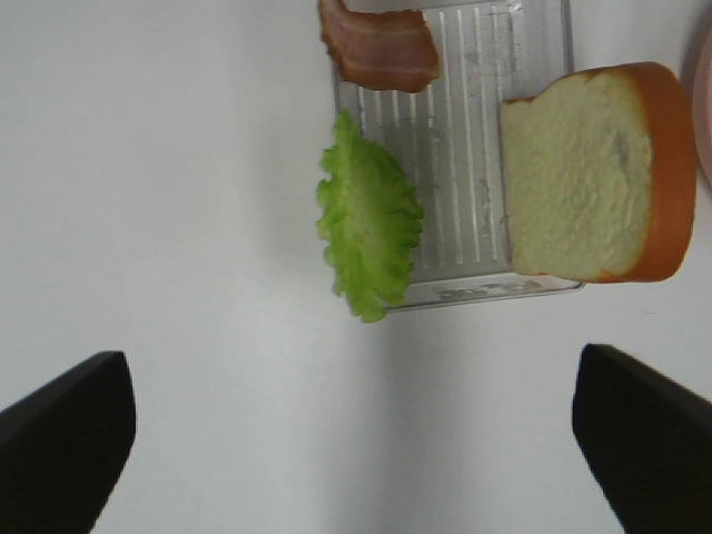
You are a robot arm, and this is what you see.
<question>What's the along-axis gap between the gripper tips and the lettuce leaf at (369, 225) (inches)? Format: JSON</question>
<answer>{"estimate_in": 8.1}</answer>
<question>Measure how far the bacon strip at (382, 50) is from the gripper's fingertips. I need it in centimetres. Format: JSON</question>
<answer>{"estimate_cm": 27.0}</answer>
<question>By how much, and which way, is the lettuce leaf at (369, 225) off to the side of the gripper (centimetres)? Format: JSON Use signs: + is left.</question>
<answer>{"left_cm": -1.3}</answer>
